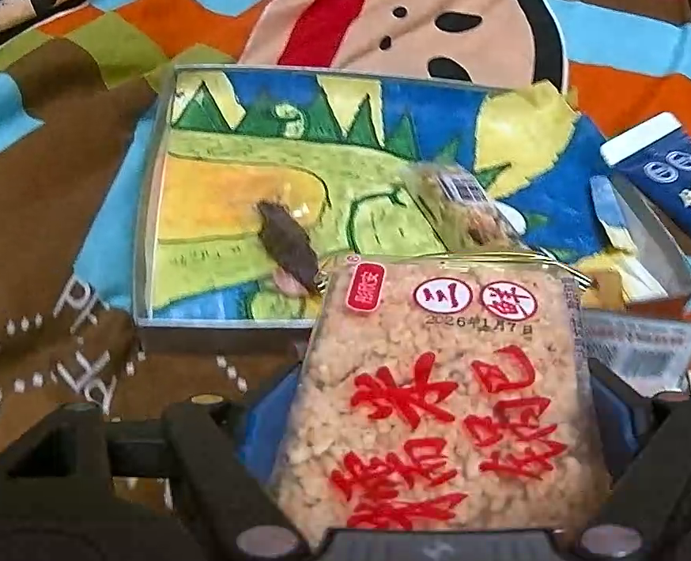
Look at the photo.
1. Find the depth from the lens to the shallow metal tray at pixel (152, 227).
34.2 cm
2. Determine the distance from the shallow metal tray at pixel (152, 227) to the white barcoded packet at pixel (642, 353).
28.9 cm
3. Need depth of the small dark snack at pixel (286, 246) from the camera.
35.0 cm
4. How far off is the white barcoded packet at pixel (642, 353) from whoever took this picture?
28.1 cm
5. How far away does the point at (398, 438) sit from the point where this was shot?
11.9 cm
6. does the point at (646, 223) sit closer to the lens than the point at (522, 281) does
Nope
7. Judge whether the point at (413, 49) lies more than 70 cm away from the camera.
Nope
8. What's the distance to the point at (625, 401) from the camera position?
10.8 cm
